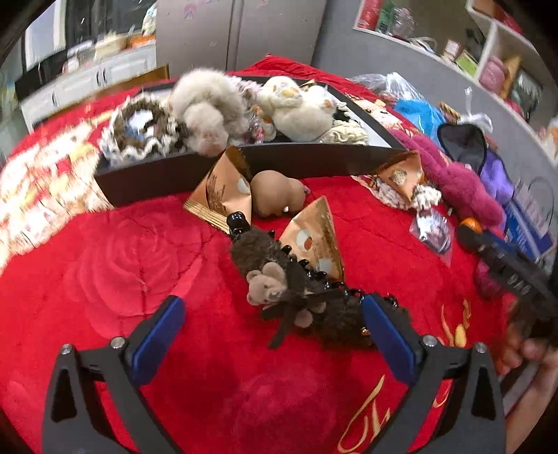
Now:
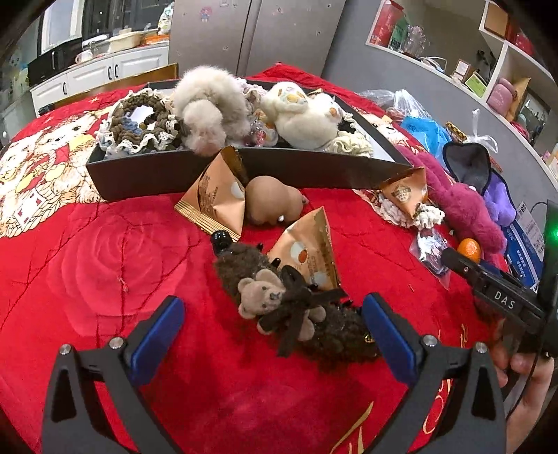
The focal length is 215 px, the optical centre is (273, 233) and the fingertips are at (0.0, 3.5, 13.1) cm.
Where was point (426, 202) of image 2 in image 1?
[423, 183]
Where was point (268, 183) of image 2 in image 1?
[271, 178]
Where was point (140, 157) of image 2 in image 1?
[147, 164]
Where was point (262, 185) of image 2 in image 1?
[265, 180]
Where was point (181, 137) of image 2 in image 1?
[182, 139]
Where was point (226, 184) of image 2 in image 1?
[232, 182]
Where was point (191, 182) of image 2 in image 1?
[198, 181]
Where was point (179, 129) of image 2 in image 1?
[180, 131]
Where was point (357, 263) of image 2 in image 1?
[359, 247]
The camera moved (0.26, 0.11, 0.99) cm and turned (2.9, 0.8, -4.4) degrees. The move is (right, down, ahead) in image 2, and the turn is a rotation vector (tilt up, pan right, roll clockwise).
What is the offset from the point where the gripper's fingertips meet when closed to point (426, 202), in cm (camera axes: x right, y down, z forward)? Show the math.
Same point in image 1: (423, 183)
Lens distortion: too large to triangulate
Depth by eye ≈ 22.6 cm
Right of the camera ≈ 20.0 cm
Down from the camera ≈ -4.1 cm
From the fingertips = (right, down, depth) - fingertips = (20.0, -4.1, 22.6) - (0.0, 3.5, 13.1) = (20.0, -7.6, 9.5) cm
Between the fingers? no
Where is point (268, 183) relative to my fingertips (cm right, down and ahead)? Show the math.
Same point in image 1: (271, 178)
Lens distortion: small
Corrected for the turn = (271, 178) rotated by (-2.9, -0.8, 4.4) degrees = (272, 189)
Parallax in y = 189 - 183 = 6 px, too small to triangulate
Depth by eye ≈ 13.7 cm
Right of the camera = (x - centre x) × depth / focal length = (268 - 273) × 13.7 / 215 = -0.3 cm
Down from the camera = (y - centre y) × depth / focal length = (183 - 233) × 13.7 / 215 = -3.2 cm
From the fingertips = (right, down, depth) - fingertips = (-0.3, -3.2, 13.7) - (0.0, 3.5, 13.1) = (-0.3, -6.7, 0.6) cm
Between the fingers? no
